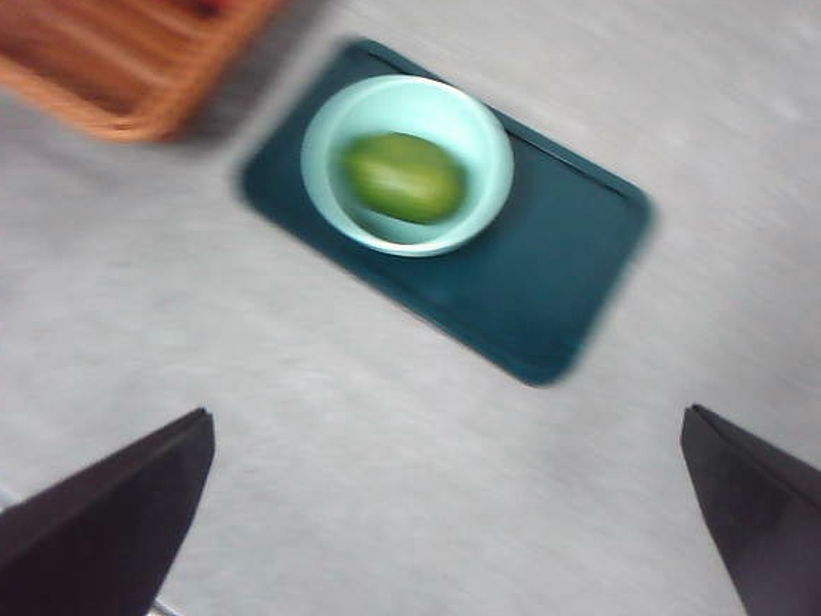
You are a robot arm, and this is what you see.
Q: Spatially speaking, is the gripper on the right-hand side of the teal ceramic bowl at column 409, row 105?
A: Yes
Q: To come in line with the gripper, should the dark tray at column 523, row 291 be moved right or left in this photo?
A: left
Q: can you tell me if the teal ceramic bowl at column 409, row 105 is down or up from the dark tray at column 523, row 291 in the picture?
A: up
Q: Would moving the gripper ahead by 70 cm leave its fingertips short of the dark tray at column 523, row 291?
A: No
